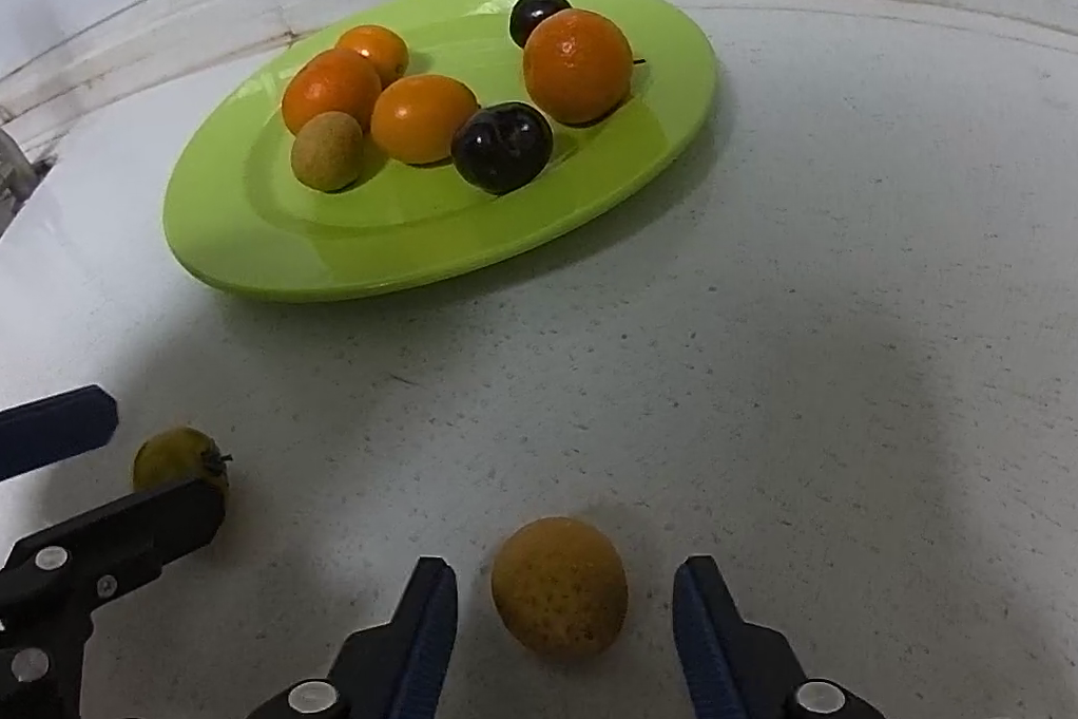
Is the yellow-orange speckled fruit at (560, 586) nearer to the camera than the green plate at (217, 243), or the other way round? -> yellow-orange speckled fruit
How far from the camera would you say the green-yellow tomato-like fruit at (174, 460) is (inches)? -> 5.5
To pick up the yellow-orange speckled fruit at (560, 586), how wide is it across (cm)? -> 2.6
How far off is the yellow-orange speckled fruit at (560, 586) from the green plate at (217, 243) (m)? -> 0.168
